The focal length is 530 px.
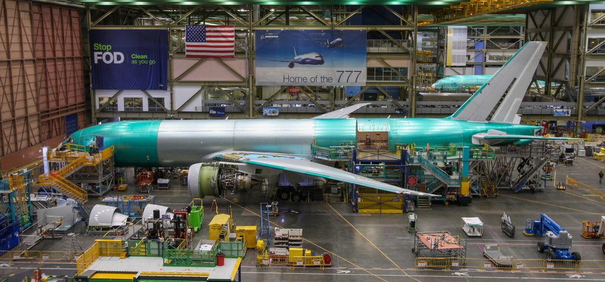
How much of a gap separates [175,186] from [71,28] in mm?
20349

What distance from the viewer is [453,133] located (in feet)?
125

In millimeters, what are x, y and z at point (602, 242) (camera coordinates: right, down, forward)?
(16466, 5564, 29156)

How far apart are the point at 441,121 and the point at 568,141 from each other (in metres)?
21.5

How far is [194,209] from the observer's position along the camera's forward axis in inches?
1233

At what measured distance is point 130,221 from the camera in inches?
1240

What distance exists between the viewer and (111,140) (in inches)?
1523

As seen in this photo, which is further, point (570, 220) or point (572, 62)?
point (572, 62)

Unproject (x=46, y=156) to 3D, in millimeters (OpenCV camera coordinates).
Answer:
(-17236, 1016, 35812)

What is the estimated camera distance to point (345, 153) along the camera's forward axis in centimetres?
3672

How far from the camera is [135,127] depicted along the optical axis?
39.0 meters

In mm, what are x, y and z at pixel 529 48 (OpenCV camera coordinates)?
(16032, -6525, 37469)

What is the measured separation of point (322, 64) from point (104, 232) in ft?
87.9

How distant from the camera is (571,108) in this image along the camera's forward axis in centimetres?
5200

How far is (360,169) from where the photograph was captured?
35531 millimetres

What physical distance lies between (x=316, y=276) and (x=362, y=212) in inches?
397

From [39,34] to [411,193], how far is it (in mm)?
35423

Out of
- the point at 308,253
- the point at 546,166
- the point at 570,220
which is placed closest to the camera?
the point at 308,253

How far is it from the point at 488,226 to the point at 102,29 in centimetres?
3855

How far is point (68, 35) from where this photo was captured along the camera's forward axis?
162 ft

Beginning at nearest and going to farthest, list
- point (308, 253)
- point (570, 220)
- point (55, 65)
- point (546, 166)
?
point (308, 253)
point (570, 220)
point (546, 166)
point (55, 65)

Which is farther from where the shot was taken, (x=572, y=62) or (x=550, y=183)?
(x=572, y=62)

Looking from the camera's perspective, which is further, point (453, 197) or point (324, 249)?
point (453, 197)
